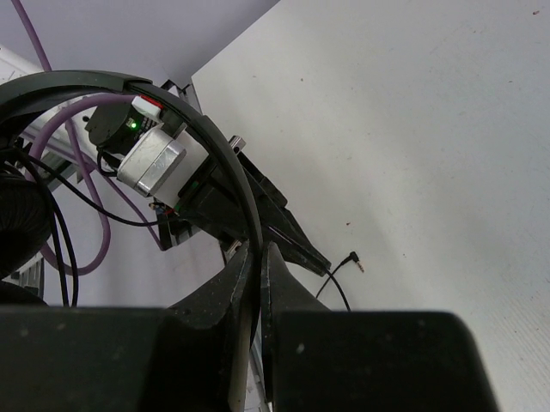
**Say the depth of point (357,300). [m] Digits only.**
0.404

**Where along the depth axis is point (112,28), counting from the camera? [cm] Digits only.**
68.9

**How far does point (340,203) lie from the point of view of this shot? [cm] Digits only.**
46.4

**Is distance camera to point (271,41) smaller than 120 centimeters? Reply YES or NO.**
YES

